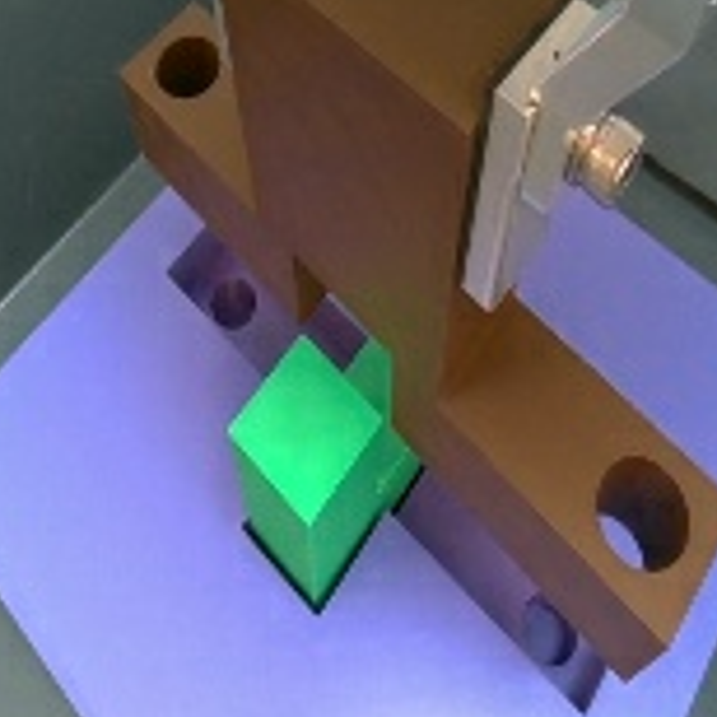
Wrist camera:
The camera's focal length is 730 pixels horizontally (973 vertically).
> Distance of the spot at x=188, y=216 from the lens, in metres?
0.285 metres
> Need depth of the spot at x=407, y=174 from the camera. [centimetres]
12.4 centimetres
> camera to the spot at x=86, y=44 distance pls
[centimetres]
32.1 centimetres
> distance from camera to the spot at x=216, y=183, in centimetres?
19.9 centimetres
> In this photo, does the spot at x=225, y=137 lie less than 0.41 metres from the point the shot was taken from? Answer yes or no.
yes
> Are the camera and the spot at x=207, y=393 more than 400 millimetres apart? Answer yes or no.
no
